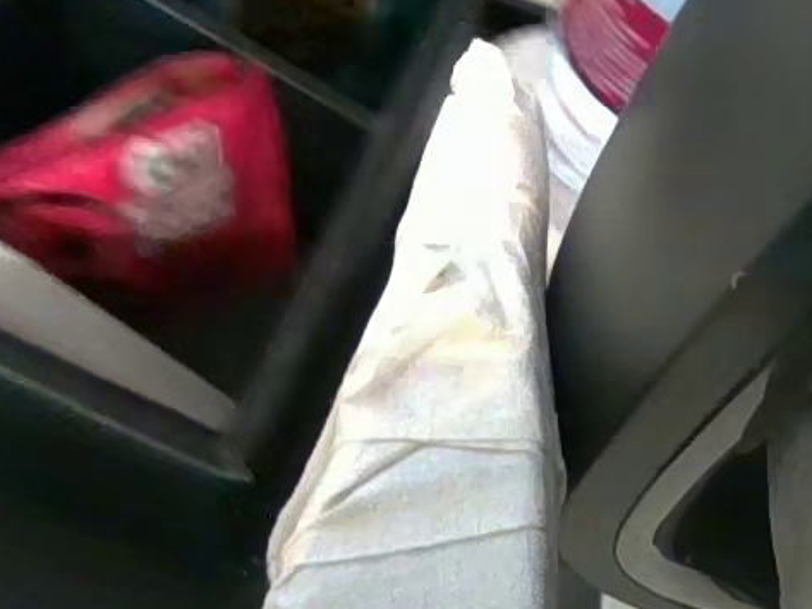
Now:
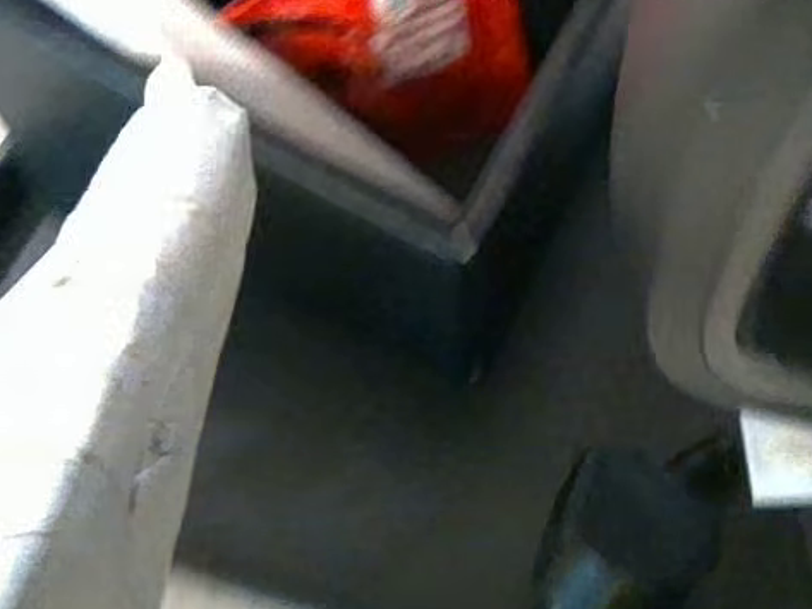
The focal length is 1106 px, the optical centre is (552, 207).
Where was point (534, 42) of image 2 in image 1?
[302, 211]
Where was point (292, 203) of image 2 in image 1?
[29, 417]
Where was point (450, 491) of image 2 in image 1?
out of view
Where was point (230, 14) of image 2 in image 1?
out of view
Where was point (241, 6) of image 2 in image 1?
out of view
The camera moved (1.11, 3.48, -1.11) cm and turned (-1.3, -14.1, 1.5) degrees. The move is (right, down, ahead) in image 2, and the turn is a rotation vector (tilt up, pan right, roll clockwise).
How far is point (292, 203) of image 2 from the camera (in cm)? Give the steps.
Match in image 1: (29, 417)
Lens distortion: small
With the camera's turn undone = (29, 417) rotated by (1.3, 14.1, -1.5) degrees = (339, 385)
Shift in y = 385 - 203 = 182 px
Pixels from centre = 385 - 207 = 178 px
Depth = (focal length · move down - pixels from centre · move ahead) / shift = (1106 · 3.48 - 178 · (-1.11)) / 182 = (3848.88 - (-197.58)) / 182 = 4046.46 / 182 = 22.2 cm
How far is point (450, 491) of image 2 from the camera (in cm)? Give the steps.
Match in image 1: out of view, so can't triangulate
Depth ≈ 24.1 cm
